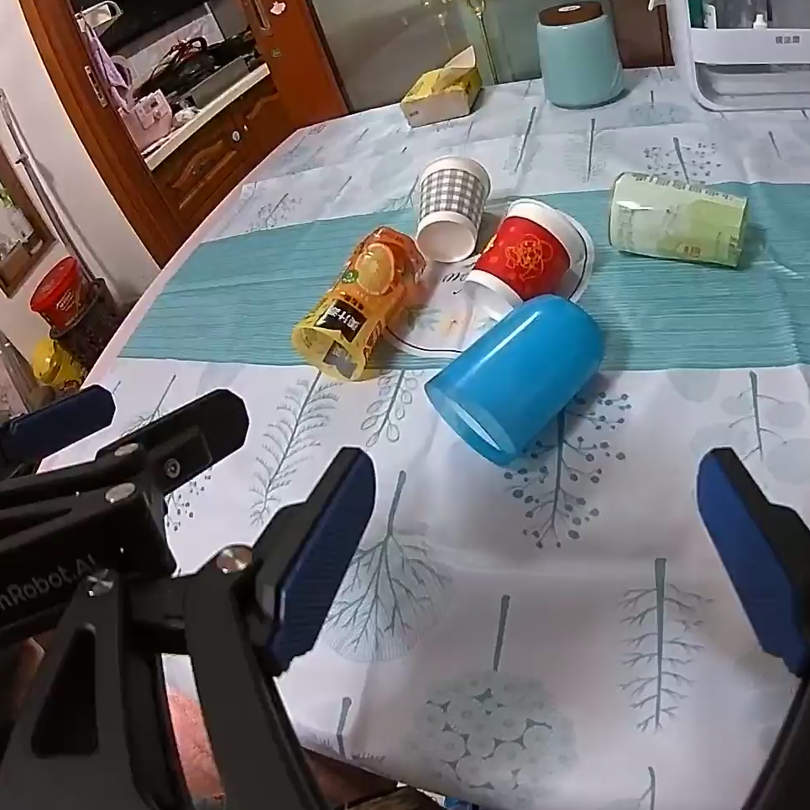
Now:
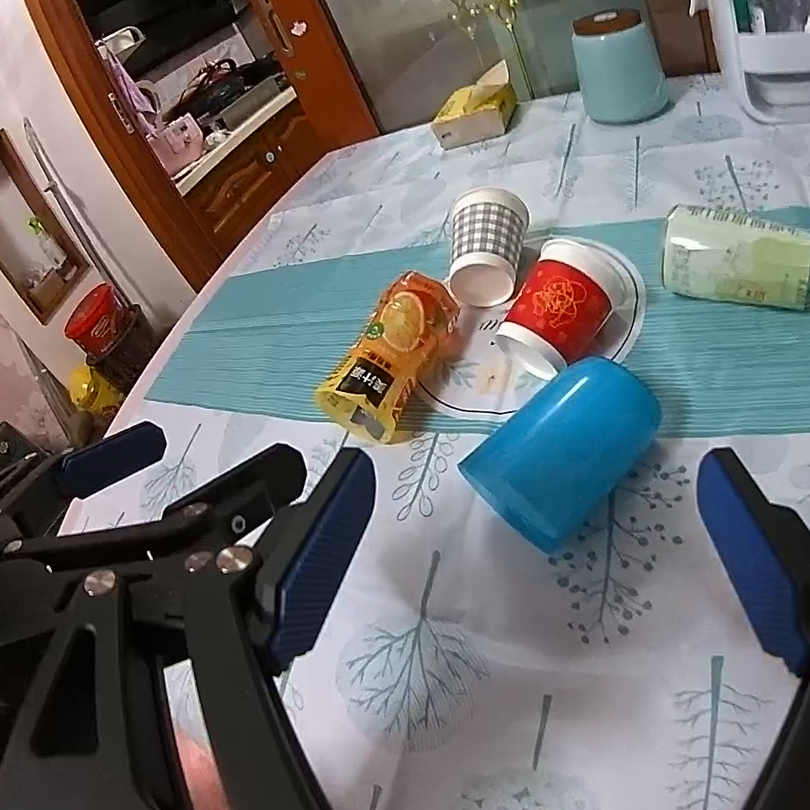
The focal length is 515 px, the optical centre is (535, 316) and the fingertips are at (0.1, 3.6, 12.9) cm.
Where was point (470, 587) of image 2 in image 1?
[433, 503]
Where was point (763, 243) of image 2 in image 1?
[699, 204]
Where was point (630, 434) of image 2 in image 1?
[577, 365]
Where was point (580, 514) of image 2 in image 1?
[532, 434]
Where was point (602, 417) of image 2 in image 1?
[553, 349]
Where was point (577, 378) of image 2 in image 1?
[532, 311]
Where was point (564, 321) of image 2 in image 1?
[532, 276]
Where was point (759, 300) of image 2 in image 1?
[695, 256]
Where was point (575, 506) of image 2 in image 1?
[527, 427]
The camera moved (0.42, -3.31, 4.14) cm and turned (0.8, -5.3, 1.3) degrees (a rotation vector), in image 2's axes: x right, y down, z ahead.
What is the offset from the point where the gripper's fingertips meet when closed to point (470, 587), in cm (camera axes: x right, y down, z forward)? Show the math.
Match in image 1: (433, 503)
Lens distortion: too large to triangulate
Depth by eye ≈ 26.1 cm
Right of the camera ≈ -3.7 cm
Down from the camera ≈ 15.4 cm
From the fingertips = (right, down, depth) - fingertips = (-3.7, 15.4, 26.1) - (0.1, 3.6, 12.9) = (-3.8, 11.8, 13.2) cm
Between the fingers? no
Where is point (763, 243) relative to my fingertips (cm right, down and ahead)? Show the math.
Match in image 1: (699, 204)
Lens distortion: noticeable, but triangulation still works here
With the camera's turn undone = (699, 204) rotated by (-0.8, 5.3, -1.3) degrees = (750, 203)
Disparity in y = 203 - 243 = -40 px
Pixels from centre = 203 - 316 = -113 px
Depth = (focal length × move down - pixels from centre × move ahead) / disparity = (515 × (-3.31) - (-113) × 4.14) / (-40) = (-1704.65 - (-467.82)) / (-40) = -1236.83 / (-40) = 30.9 cm
Right of the camera ≈ 14.8 cm
Down from the camera ≈ -4.7 cm
From the fingertips = (right, down, depth) - fingertips = (14.8, -4.7, 30.9) - (0.1, 3.6, 12.9) = (14.7, -8.3, 18.0) cm
Between the fingers? no
